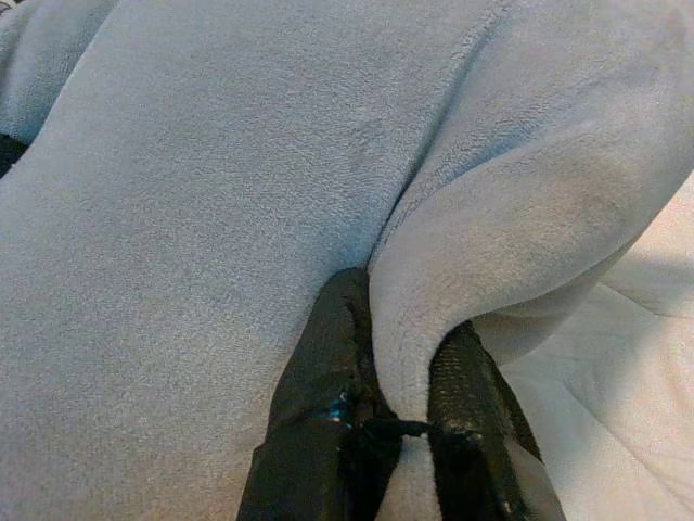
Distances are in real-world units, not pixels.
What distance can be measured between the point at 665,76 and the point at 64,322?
13.6 cm

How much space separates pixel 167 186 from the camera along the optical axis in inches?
4.01

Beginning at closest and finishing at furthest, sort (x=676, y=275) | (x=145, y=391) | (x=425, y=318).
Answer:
1. (x=425, y=318)
2. (x=145, y=391)
3. (x=676, y=275)

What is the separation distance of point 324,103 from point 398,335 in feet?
0.205

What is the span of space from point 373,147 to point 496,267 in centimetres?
4.5

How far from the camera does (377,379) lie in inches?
2.50

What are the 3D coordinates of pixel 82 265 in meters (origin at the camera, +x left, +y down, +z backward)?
(0.058, 0.001, -0.097)

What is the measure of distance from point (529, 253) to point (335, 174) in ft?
0.155

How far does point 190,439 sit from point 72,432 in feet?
0.073

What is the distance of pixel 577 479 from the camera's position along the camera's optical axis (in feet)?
0.793

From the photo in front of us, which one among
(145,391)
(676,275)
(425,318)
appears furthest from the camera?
(676,275)

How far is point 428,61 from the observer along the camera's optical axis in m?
0.103

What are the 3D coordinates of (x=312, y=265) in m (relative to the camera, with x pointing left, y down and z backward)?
(0.007, 0.001, -0.096)

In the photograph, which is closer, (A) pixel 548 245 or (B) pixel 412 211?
(A) pixel 548 245

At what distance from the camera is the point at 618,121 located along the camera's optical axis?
0.088 m

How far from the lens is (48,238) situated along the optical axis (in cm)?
10.1

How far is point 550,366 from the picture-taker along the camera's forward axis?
29.7 centimetres

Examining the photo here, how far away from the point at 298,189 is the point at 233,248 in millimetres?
20

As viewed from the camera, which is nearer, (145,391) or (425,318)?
(425,318)

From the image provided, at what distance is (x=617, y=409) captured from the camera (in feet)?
0.868

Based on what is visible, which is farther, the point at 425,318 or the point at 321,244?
the point at 321,244

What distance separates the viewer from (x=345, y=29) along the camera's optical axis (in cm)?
10.4

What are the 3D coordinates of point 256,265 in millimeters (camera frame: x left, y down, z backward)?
(19, 1, -96)
